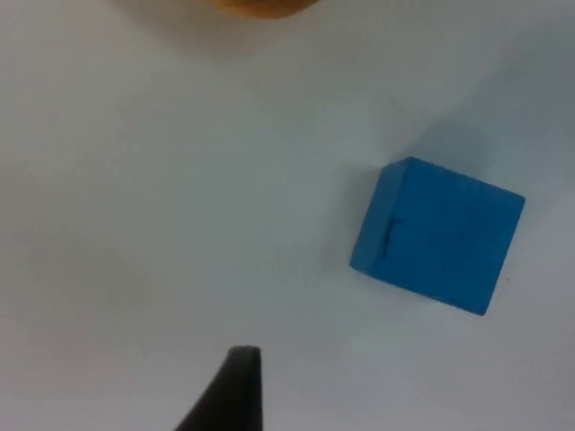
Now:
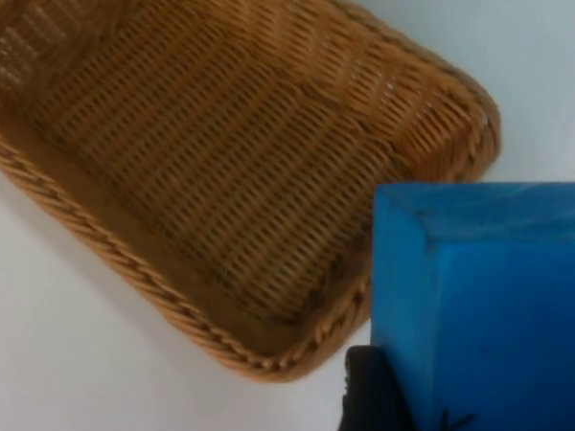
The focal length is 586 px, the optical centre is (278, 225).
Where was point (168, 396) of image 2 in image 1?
[132, 65]
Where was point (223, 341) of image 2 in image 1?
out of view
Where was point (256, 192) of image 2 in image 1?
out of view
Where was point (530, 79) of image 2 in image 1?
out of view
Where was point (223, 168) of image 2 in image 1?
out of view
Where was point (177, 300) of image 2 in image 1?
out of view
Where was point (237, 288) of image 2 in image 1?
out of view
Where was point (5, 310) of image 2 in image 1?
out of view
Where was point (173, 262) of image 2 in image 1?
out of view
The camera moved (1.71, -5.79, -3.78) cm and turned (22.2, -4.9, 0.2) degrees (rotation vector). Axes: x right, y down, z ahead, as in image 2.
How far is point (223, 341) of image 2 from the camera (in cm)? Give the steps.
In image 1: out of view, so can't triangulate
Depth by eye ≈ 27.1 cm
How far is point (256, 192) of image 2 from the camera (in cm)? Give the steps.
In image 1: out of view, so can't triangulate
Depth by eye ≈ 35.6 cm
